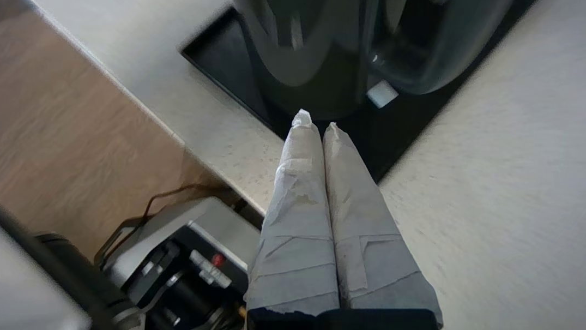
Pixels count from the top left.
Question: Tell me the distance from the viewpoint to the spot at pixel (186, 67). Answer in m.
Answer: Around 0.385 m.

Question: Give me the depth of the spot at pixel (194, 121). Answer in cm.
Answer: 36.4 cm.

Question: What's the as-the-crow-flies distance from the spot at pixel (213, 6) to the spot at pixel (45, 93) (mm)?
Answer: 1369 mm

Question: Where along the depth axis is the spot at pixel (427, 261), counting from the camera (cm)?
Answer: About 29.4 cm from the camera.

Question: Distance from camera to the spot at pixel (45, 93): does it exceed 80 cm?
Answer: yes

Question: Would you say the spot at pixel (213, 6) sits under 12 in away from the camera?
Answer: no

